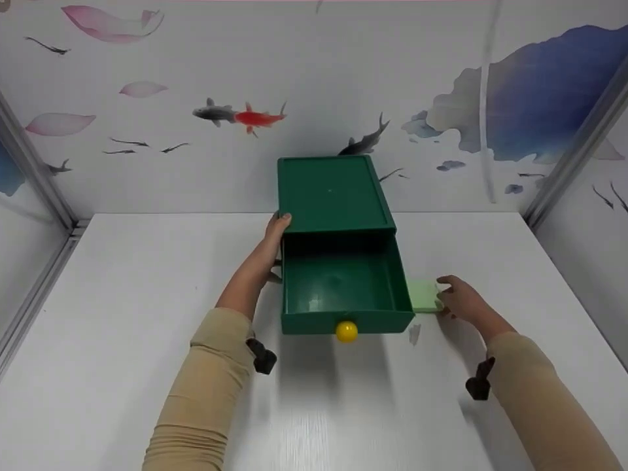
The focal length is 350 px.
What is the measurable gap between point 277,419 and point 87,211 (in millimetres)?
694

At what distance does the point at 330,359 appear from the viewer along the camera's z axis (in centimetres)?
63.4

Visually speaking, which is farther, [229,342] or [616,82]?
[616,82]

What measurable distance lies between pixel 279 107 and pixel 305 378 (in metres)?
0.525

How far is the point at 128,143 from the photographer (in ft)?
2.404

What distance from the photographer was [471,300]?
60.4cm

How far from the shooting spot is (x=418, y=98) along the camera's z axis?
0.715 m

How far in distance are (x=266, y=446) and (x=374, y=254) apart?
34.4 cm

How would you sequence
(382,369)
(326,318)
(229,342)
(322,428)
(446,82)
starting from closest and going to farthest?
(229,342), (326,318), (322,428), (382,369), (446,82)

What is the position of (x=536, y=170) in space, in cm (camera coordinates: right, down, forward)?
(52.8, -15.6, 84.8)

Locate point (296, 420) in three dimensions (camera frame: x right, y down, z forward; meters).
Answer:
(-0.029, 0.299, 0.562)

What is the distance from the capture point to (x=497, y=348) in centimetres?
51.5

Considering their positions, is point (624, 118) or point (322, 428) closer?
point (322, 428)

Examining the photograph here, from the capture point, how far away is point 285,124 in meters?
0.741

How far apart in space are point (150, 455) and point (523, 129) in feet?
2.889

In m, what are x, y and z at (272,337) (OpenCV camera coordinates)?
(-0.078, 0.192, 0.653)

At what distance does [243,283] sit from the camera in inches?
19.10

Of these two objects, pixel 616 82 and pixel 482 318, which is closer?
pixel 482 318

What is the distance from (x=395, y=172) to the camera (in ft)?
2.744

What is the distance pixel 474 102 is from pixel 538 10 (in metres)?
0.171

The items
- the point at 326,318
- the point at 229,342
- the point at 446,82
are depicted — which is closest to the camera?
the point at 229,342

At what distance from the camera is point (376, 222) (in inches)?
22.34

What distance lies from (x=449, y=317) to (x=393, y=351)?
0.146m
